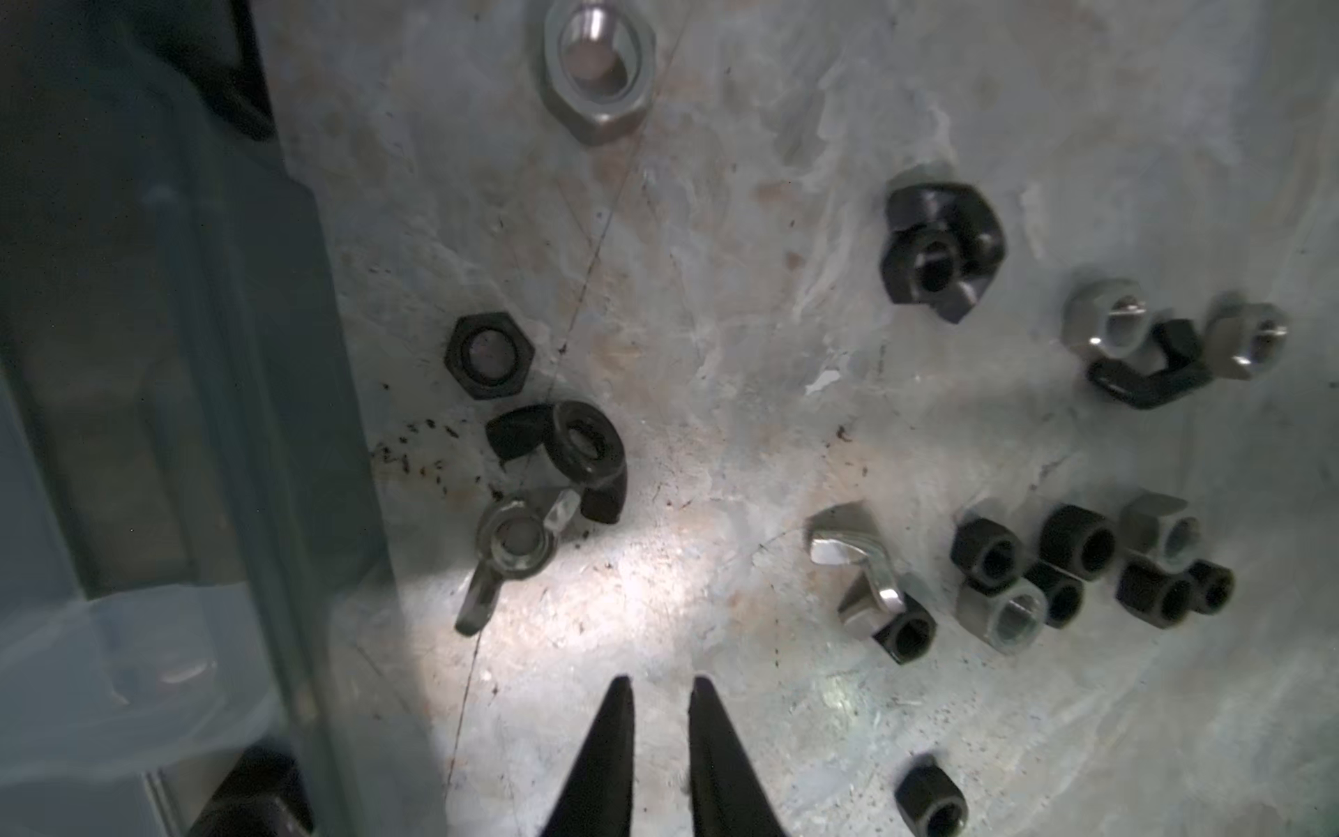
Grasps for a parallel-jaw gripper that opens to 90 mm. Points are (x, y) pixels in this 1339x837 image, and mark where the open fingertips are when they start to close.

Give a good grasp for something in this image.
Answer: [[785, 639], [915, 474]]

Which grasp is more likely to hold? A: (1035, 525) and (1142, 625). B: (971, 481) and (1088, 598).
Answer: B

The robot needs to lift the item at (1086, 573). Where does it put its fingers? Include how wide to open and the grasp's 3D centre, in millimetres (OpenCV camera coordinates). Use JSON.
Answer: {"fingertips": [[961, 657], [1087, 476]], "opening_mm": 73, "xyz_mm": [126, 45, 163]}

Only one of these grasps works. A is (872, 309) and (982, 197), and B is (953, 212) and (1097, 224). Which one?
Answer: A

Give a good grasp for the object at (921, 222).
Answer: [[829, 342], [1023, 181]]

